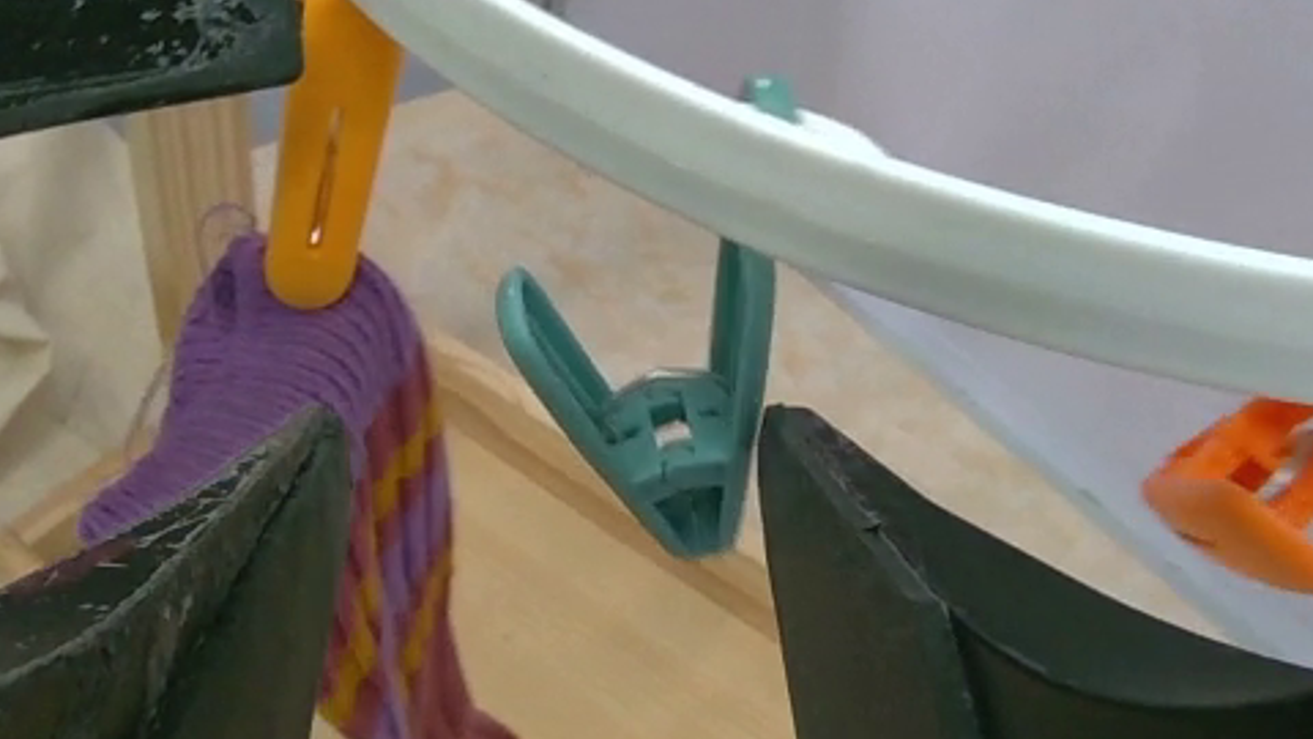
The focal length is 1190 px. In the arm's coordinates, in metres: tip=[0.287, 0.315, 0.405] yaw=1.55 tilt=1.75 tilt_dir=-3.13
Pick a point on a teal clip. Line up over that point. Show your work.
Teal clip: at (674, 411)
Going straight down, the gripper lands at: (560, 431)
Offset right in the picture ≈ 0.014 m
Offset up in the picture ≈ 0.003 m
Picture right, in the arm's axes = (cos(yaw), sin(yaw)) = (cos(1.55), sin(1.55)) = (0.021, 1.000)
Picture up, in the arm's axes = (-sin(yaw), cos(yaw)) = (-1.000, 0.021)
Move = offset right · picture right + offset up · picture up = 0.014 · (0.021, 1.000) + 0.003 · (-1.000, 0.021) = (-0.003, 0.014) m
Goal = tip + move = (0.287, 0.315) + (-0.003, 0.014) = (0.284, 0.329) m
Length of the move = √((-0.003)² + 0.014²) = 0.014 m
Lined up already (within 0.02 m)? 0.014 < 0.02, so yes
